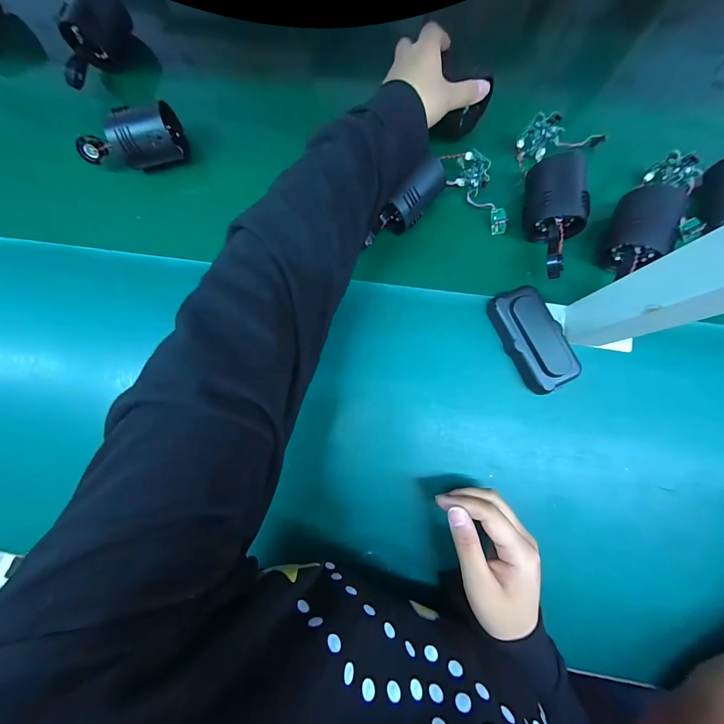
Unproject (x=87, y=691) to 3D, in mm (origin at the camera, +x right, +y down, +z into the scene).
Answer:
(-81, 97, 90)

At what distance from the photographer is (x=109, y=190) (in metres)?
0.978

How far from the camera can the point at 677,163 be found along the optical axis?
12.12 inches

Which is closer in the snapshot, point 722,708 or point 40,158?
point 722,708

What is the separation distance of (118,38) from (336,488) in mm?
622

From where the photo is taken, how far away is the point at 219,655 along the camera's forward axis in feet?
0.409

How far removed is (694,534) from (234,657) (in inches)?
16.48

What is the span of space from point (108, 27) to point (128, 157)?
0.188 m

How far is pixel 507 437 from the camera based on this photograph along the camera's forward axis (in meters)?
0.314

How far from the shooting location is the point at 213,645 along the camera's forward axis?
12.5 cm

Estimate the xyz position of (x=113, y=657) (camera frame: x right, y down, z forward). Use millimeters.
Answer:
(-79, 93, 97)

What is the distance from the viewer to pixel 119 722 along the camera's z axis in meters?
0.093

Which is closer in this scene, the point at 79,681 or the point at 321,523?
the point at 79,681

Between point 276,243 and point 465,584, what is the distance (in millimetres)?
281

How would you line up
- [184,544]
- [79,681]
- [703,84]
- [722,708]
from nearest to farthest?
[79,681] < [184,544] < [722,708] < [703,84]

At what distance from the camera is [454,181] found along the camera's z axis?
0.352m

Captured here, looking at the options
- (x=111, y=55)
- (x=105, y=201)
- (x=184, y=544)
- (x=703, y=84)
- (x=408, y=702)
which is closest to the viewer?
(x=184, y=544)

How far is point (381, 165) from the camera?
0.768 ft

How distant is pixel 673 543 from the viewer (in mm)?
294

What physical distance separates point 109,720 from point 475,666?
20.7 cm

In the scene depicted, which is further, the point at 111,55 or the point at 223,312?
the point at 111,55

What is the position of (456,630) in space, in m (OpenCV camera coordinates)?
(0.072, 0.203, 0.232)

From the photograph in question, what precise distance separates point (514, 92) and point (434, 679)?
33.12 inches
